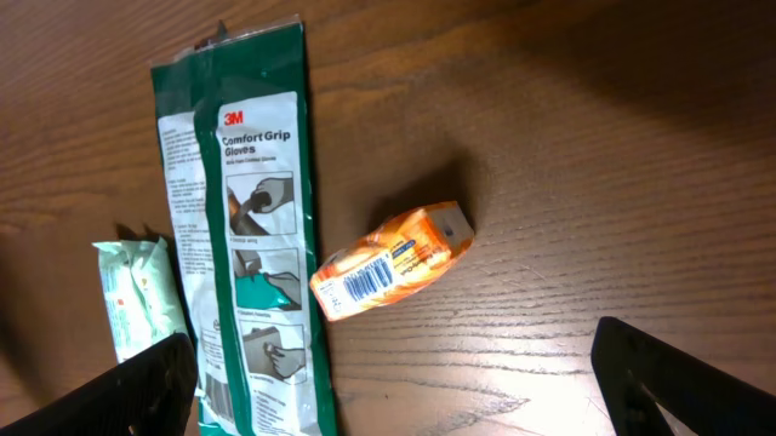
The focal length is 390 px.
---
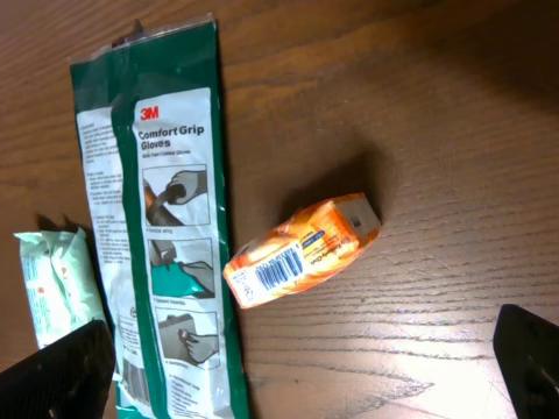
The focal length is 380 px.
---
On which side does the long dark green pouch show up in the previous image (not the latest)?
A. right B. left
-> B.
